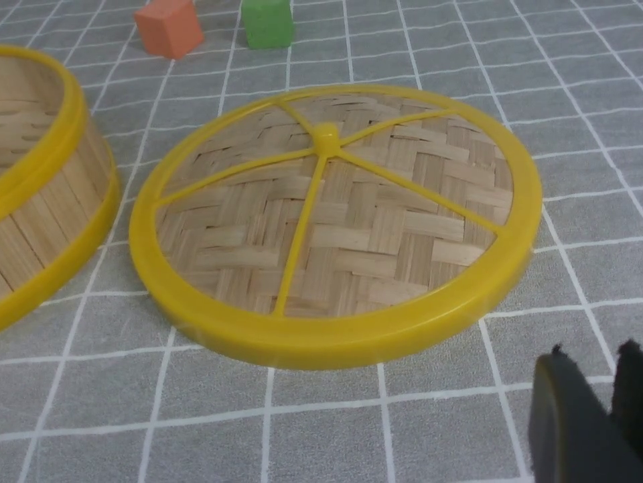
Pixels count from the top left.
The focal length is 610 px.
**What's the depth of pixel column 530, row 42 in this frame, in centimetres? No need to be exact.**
About 47 centimetres from the camera.

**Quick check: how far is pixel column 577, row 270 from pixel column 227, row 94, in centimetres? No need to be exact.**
Around 29 centimetres, point to point.

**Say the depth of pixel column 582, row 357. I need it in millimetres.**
It's about 258 millimetres away.

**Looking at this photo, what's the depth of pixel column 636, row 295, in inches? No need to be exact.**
The depth is 11 inches.

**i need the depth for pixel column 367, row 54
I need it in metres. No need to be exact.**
Maybe 0.49 metres.

